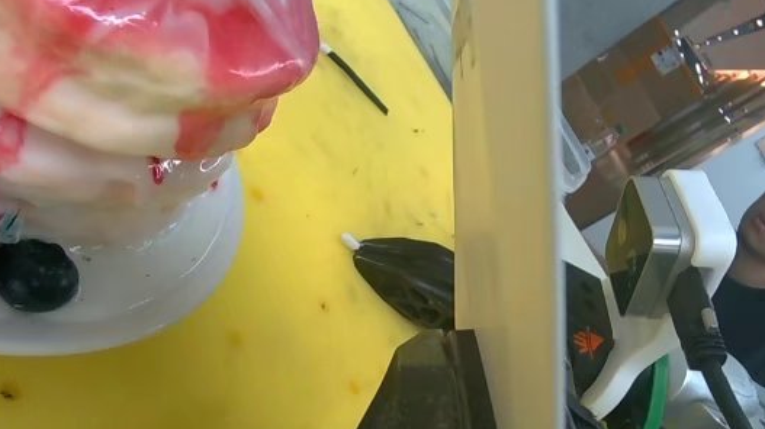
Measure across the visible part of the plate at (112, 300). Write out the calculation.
Real span ≈ 2.2 cm
Opposite edges: (87, 248), (132, 341)
Span in the image = √((132 − 87)² + (341 − 248)²) = 103 px
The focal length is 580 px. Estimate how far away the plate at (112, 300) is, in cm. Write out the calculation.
Distance from the camera = focal length × real span ÷ span in the image = 580 × 2.2 ÷ 103 = 12.4 cm
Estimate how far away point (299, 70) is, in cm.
12.0
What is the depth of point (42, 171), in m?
0.097
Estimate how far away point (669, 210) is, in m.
0.180
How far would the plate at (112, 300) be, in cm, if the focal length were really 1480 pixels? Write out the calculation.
Distance from the camera = focal length × real span ÷ span in the image = 1480 × 2.2 ÷ 103 = 31.6 cm
